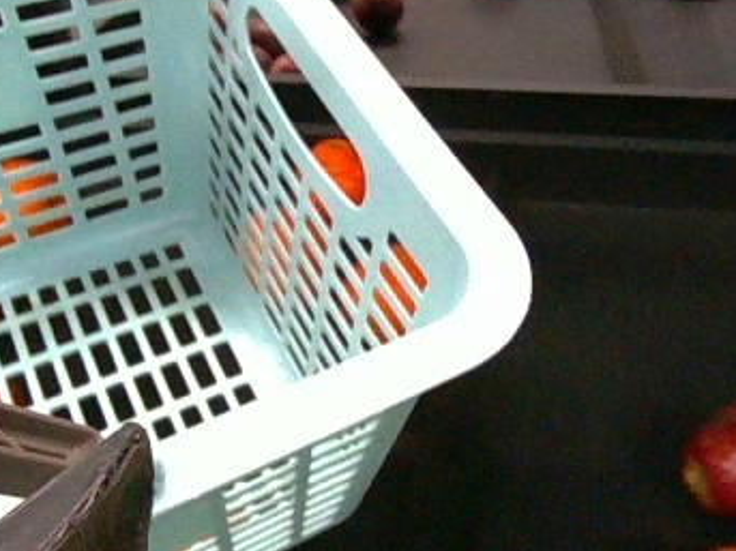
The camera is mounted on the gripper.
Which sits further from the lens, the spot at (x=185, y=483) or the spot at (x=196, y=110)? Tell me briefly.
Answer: The spot at (x=196, y=110) is the more distant one.
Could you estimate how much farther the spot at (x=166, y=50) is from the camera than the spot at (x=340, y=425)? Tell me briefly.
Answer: 0.215 metres farther.
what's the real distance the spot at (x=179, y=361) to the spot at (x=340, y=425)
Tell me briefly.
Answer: I get 0.245 metres.
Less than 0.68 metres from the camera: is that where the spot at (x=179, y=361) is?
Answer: yes
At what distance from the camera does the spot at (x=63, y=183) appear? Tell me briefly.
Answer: Roughly 0.446 metres.
